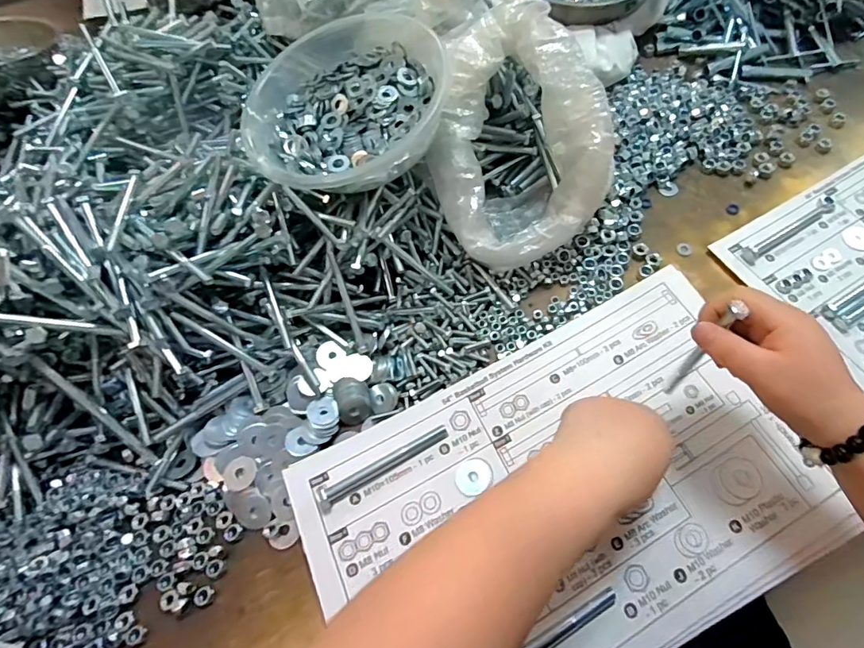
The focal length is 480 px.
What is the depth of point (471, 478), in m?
0.388
